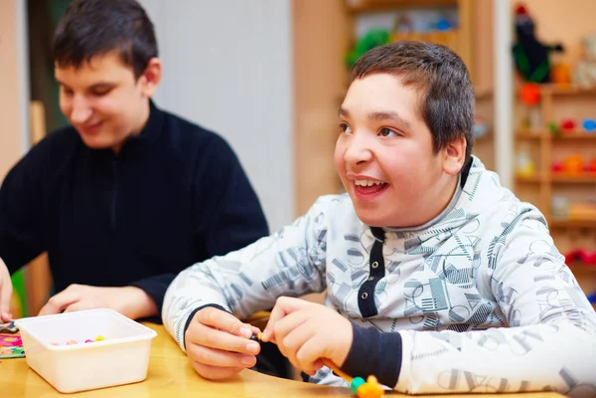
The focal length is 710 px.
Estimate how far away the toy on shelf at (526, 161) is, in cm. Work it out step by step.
Edge pixels: (525, 149), (525, 177)
Actual size ≈ 16.0 cm
Apparent size = 177 - 149 = 28 px
Depth = focal length * actual size / apparent size = 710 * 16.0 / 28 = 405.7 cm
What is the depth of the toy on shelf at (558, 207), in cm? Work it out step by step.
Edge pixels: (559, 196), (559, 220)
Actual size ≈ 13.5 cm
Apparent size = 220 - 196 = 24 px
Depth = focal length * actual size / apparent size = 710 * 13.5 / 24 = 399.4 cm
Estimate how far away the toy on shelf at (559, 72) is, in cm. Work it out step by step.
Edge pixels: (561, 61), (561, 84)
Actual size ≈ 12.8 cm
Apparent size = 84 - 61 = 23 px
Depth = focal length * actual size / apparent size = 710 * 12.8 / 23 = 395.1 cm
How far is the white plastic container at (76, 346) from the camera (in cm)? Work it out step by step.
Edge pixels: (24, 353), (156, 336)
Actual size ≈ 16.4 cm
Apparent size = sqrt((156 - 24)^2 + (353 - 336)^2) = 133 px
Depth = focal length * actual size / apparent size = 710 * 16.4 / 133 = 87.5 cm
